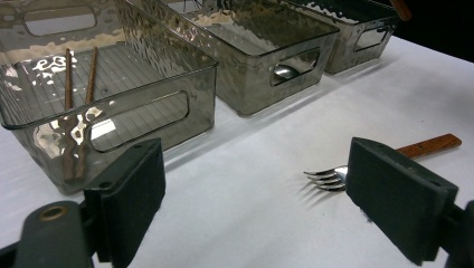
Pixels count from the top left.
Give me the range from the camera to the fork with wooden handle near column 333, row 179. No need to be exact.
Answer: 225 millimeters
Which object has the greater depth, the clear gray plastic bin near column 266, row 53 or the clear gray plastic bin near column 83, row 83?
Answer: the clear gray plastic bin near column 83, row 83
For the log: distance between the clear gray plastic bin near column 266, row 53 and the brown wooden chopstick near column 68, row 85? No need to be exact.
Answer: 244 millimeters
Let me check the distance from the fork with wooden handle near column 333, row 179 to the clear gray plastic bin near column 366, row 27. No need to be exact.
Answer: 239 millimeters
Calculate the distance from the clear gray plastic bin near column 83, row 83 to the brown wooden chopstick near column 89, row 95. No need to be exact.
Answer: 36 millimeters
